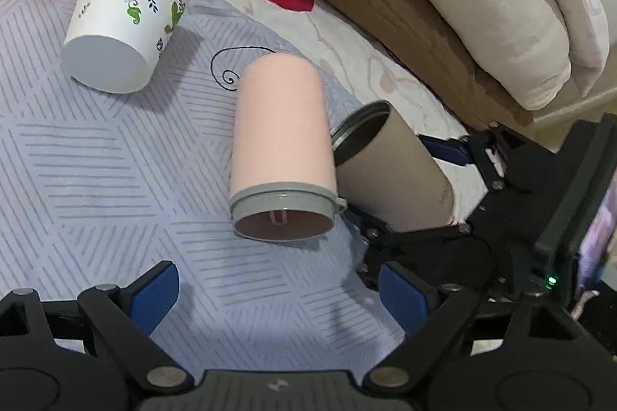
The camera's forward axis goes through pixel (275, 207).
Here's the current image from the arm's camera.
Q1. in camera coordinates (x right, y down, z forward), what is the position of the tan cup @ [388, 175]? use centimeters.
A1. 7.5, -0.2, 24.4

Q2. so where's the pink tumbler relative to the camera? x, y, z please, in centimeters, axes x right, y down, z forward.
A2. 0.5, -0.3, 19.3

